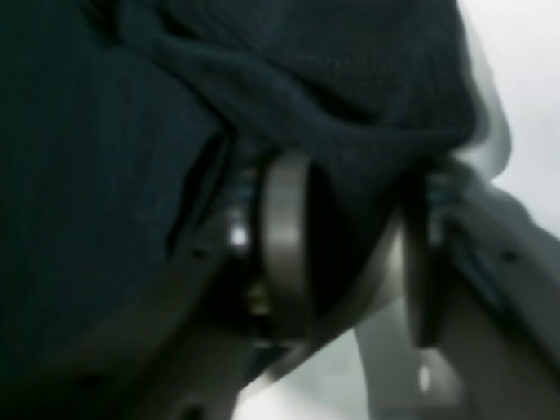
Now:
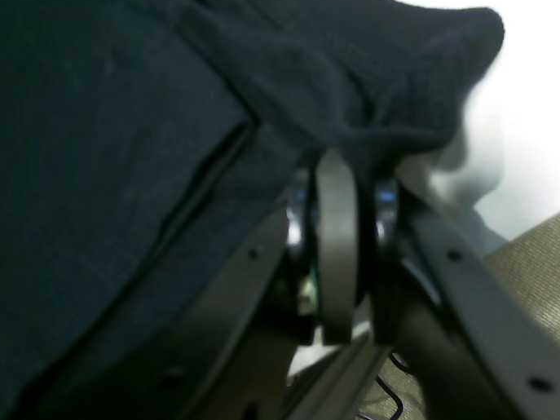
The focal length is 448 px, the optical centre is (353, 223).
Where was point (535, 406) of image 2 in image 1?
on the gripper
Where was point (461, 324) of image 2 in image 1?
on the gripper
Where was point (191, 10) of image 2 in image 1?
moved
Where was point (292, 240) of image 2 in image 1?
on the gripper
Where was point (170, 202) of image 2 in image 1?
moved
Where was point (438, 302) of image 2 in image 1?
on the gripper
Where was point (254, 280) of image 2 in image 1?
on the gripper
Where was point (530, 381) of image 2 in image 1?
on the gripper
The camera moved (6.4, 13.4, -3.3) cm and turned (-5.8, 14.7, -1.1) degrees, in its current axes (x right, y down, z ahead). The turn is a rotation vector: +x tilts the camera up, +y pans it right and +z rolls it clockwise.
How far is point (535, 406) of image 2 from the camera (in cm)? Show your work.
In image 1: it moves with the camera, so can't triangulate
Estimated depth ≈ 5.3 cm
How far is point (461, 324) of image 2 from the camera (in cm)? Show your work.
In image 1: it moves with the camera, so can't triangulate
Estimated depth ≈ 6.7 cm
